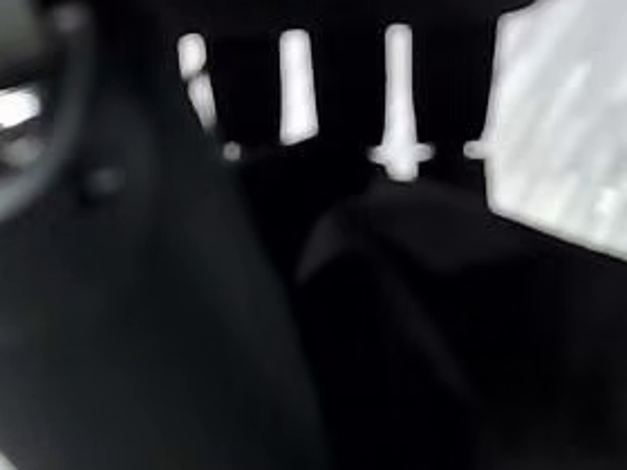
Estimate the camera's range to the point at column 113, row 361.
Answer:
9.8 cm.
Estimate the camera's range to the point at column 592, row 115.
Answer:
121.6 cm.
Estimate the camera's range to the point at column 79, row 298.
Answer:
9.1 cm.
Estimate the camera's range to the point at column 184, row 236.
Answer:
9.7 cm.
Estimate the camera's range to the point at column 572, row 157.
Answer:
119.2 cm.
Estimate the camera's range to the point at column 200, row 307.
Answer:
10.3 cm.
